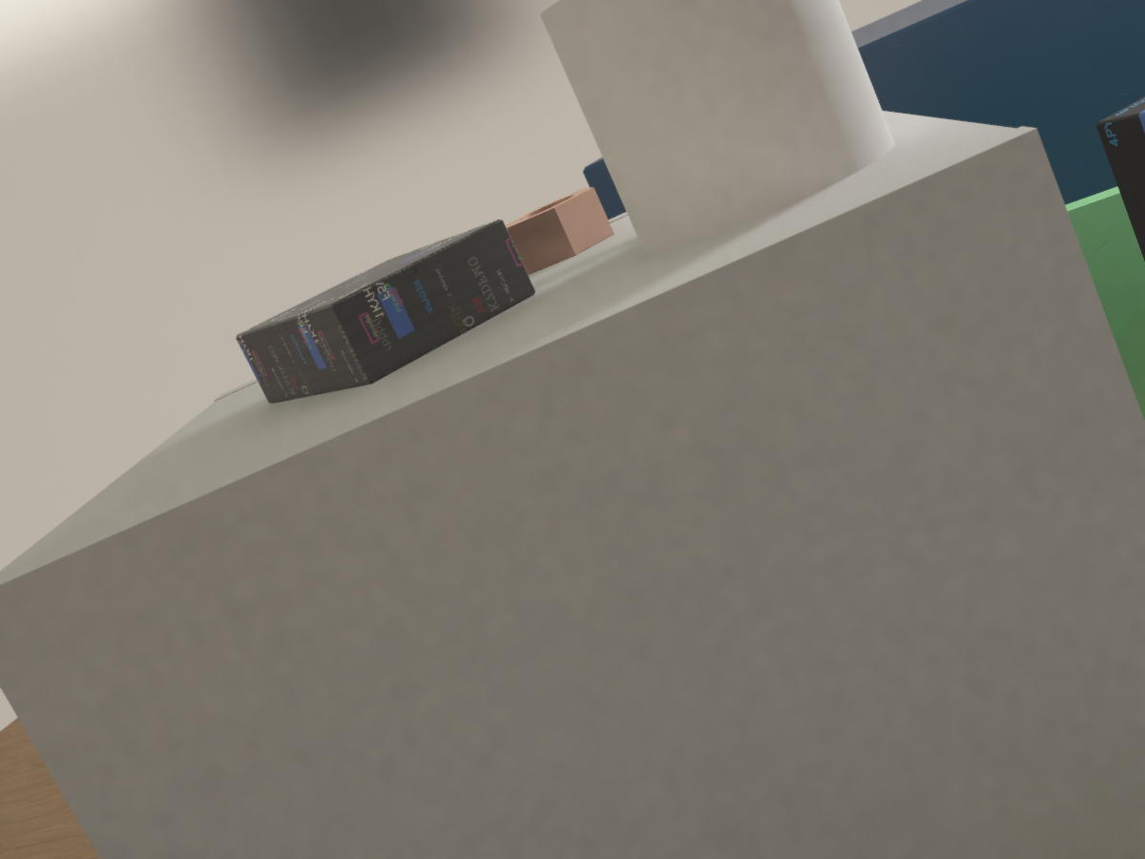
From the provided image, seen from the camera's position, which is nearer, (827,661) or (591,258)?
(827,661)

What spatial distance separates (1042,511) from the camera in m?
0.374

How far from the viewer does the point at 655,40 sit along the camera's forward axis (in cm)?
40.9

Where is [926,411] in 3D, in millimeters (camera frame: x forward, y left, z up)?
(368, -93, 5)

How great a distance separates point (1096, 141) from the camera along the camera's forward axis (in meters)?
1.520

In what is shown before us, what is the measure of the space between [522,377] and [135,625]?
13.0 centimetres

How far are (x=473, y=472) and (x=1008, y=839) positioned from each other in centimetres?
18.4

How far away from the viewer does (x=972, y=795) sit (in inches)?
15.54

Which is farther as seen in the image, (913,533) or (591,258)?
(591,258)

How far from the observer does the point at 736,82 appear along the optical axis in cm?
40.9

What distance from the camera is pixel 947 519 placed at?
37.5cm

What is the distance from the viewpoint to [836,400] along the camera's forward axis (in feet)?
1.209

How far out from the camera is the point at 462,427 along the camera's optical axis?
374mm

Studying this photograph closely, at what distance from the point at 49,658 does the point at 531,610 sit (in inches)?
5.41

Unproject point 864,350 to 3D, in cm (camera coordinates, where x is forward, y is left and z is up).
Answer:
(36.5, -7.6, 2.1)

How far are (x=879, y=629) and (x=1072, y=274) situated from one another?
0.351 ft

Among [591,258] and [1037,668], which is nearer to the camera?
[1037,668]
